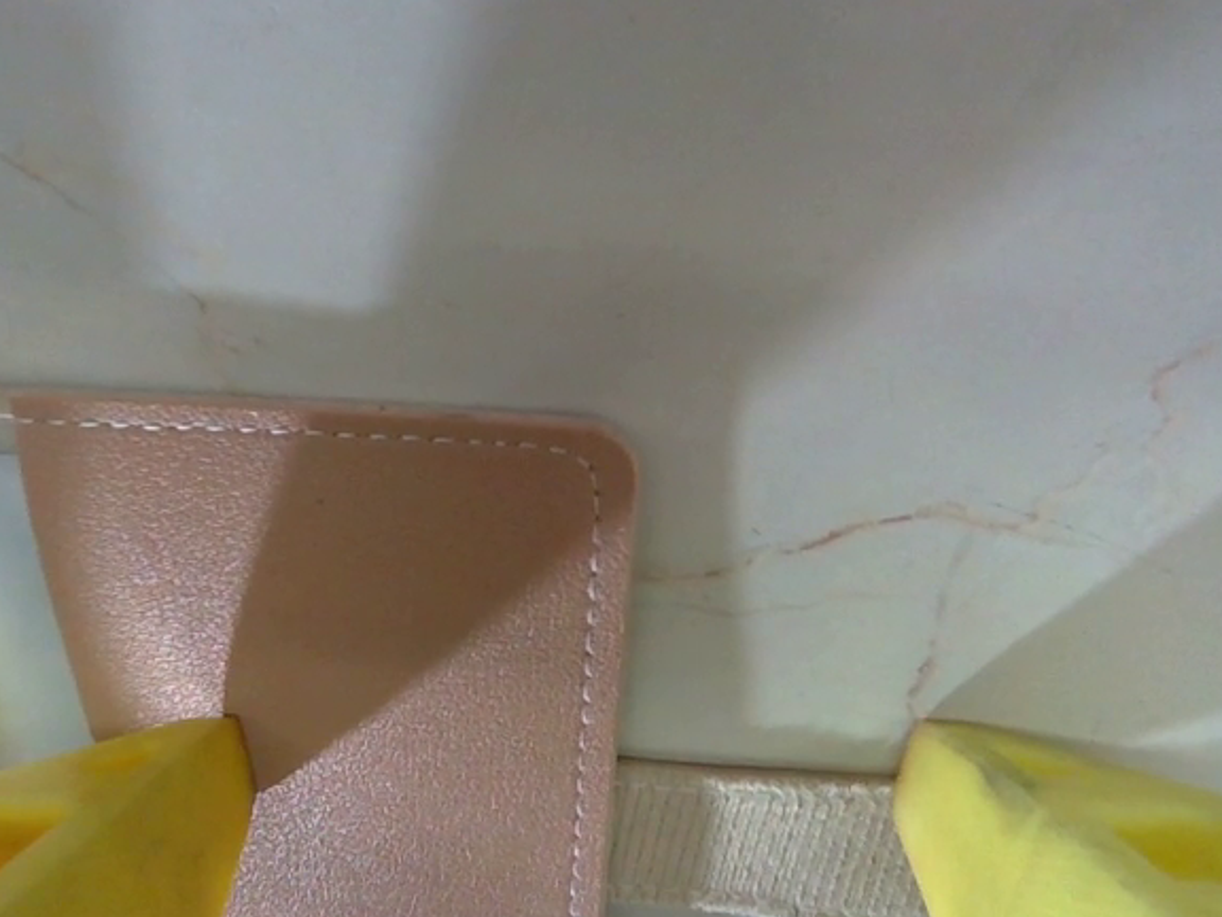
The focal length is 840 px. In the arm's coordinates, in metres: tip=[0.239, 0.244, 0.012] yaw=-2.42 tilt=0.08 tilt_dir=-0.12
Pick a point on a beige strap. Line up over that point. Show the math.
Beige strap: pixel (752, 837)
Going straight down, the gripper lands at: (578, 763)
Offset right in the picture ≈ 0.020 m
Offset up in the picture ≈ -0.010 m
Picture right, in the arm's axes = (cos(yaw), sin(yaw)) = (cos(-2.42), sin(-2.42)) = (-0.751, -0.661)
Picture up, in the arm's axes = (-sin(yaw), cos(yaw)) = (0.661, -0.751)
Move = offset right × picture right + offset up × picture up = 0.020 × (-0.751, -0.661) + (-0.010) × (0.661, -0.751) = (-0.022, -0.006) m
New position = tip + move = (0.239, 0.244) + (-0.022, -0.006) = (0.217, 0.238) m
Distance to move = √((-0.022)² + (-0.006)²) = 0.023 m
Already lined up (within 0.02 m)? 0.023 ≥ 0.02, so no
